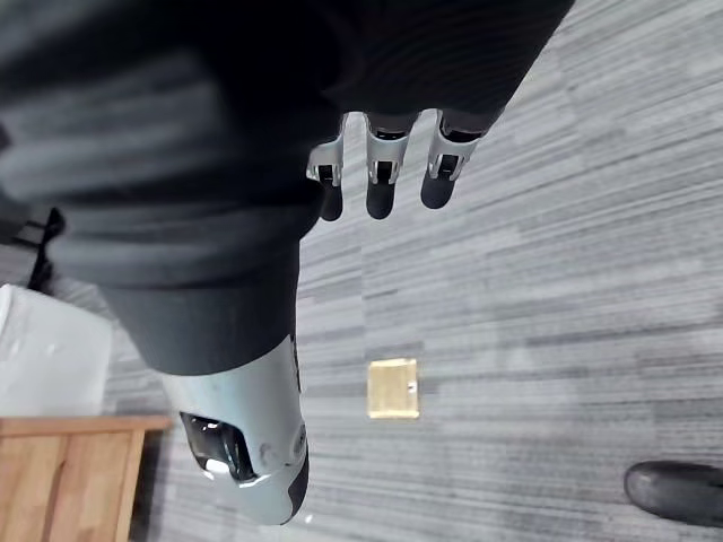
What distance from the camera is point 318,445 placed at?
2.430 feet

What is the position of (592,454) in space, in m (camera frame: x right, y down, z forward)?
(0.344, 0.246, 0.487)

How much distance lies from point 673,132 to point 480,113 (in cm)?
67.3

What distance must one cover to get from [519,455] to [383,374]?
0.270 m

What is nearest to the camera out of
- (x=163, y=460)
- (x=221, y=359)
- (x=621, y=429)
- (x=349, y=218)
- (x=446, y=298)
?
(x=221, y=359)

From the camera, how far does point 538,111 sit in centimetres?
64.7

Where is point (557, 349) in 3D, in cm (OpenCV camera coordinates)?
(32.4, 10.4, 53.9)

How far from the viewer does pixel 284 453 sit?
0.078m

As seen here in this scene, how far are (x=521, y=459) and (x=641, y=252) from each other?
36.5 centimetres

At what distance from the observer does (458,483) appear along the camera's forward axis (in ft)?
1.864

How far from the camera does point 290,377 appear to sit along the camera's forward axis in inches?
3.01

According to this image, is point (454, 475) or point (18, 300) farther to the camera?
point (18, 300)

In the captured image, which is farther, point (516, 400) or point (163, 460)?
point (163, 460)

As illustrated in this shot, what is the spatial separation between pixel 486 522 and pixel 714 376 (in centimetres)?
38.0

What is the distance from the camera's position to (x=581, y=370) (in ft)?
1.695

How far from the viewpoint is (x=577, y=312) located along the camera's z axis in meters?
0.536

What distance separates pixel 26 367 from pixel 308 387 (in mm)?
1158

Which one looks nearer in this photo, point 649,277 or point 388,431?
point 649,277

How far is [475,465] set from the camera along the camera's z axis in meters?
0.564

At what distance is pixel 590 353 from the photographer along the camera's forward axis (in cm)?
51.5

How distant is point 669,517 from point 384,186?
578 mm

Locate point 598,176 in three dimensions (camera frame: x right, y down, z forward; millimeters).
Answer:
(408, -178, 566)

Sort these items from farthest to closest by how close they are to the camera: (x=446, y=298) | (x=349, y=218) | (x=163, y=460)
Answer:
(x=163, y=460) → (x=349, y=218) → (x=446, y=298)
